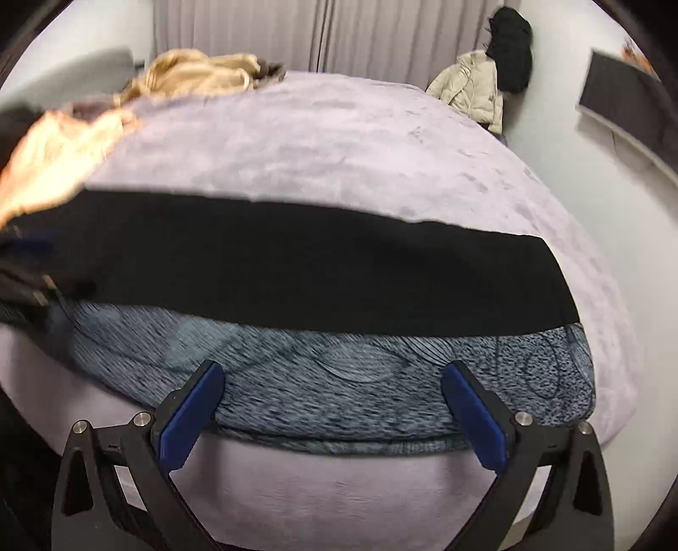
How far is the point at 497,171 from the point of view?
38.2 centimetres

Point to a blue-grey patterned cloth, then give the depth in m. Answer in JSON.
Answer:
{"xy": [360, 381], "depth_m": 0.116}

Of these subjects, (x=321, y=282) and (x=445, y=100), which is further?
(x=445, y=100)

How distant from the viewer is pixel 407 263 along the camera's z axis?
163 millimetres

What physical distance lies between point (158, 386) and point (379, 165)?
1.038 ft

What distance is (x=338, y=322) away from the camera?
0.442 feet

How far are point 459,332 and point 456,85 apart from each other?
2.053 metres

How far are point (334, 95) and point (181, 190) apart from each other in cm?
66.1

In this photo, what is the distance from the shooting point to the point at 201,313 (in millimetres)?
133

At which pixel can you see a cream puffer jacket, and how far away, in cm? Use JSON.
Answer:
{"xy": [470, 88], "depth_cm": 121.6}

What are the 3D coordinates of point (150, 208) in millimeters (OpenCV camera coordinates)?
(-169, -74, 191)

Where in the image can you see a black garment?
[511, 55]

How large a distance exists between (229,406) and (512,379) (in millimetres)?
147

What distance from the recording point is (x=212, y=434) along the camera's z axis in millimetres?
104

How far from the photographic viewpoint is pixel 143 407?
0.102 m

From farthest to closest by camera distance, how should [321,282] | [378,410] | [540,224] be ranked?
[540,224]
[321,282]
[378,410]

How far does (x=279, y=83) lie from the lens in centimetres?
82.6

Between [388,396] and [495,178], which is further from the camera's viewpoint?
[495,178]

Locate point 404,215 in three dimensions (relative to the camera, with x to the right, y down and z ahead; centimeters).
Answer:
(6.7, -6.8, 22.9)

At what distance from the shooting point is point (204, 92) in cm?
61.7
